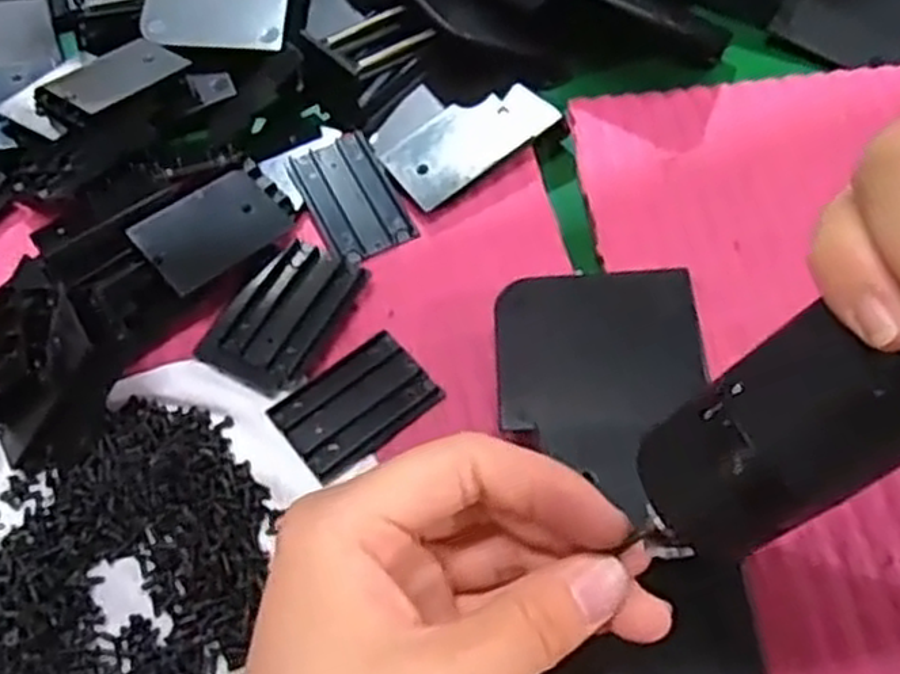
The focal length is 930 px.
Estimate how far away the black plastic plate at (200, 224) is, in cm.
36.6
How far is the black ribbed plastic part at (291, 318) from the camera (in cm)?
35.0
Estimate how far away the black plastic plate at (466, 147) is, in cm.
38.8
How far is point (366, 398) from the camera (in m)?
0.331
